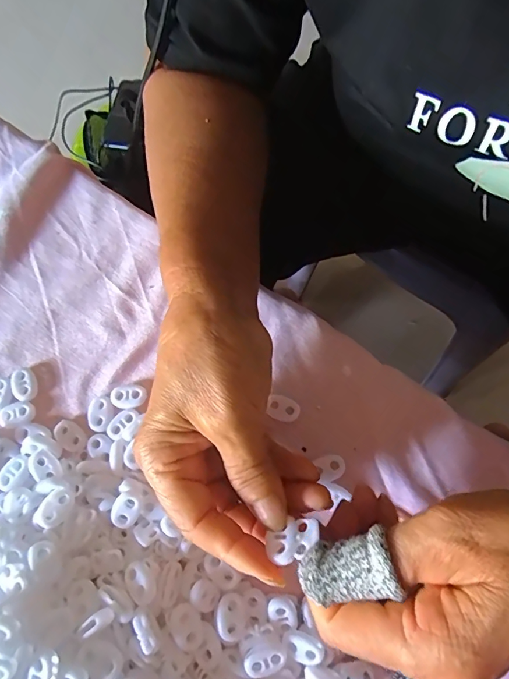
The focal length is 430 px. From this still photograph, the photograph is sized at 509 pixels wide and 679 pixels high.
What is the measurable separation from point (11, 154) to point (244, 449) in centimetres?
30.2

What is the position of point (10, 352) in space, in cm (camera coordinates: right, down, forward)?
(-16.4, 0.9, 28.4)

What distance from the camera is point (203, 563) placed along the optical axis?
9.09 inches

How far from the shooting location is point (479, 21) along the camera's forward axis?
201 millimetres

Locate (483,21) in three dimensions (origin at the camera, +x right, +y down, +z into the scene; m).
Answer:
(0.102, -0.141, 0.200)

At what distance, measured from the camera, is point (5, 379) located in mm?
276

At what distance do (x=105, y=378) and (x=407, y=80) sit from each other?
0.803ft

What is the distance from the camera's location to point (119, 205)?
0.323m

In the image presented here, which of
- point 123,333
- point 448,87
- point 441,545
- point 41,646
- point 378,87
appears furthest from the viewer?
point 123,333

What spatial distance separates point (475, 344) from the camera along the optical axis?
576 millimetres

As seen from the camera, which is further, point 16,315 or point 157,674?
point 16,315

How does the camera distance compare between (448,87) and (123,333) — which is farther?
(123,333)

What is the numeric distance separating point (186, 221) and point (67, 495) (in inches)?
6.68

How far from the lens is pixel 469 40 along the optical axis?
0.206 metres

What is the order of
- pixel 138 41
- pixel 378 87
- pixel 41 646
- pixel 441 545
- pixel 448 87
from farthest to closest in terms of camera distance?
pixel 138 41 → pixel 378 87 → pixel 448 87 → pixel 41 646 → pixel 441 545

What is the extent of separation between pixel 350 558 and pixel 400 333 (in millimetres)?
695

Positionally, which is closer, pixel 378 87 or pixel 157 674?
pixel 157 674

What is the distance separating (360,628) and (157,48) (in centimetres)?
35.5

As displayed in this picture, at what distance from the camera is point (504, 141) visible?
0.735 feet

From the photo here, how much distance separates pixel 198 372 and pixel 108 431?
4.10 inches

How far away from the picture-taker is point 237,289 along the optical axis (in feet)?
0.774

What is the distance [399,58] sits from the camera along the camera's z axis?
228mm

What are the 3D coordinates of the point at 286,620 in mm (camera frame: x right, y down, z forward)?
(17, 152, 222)
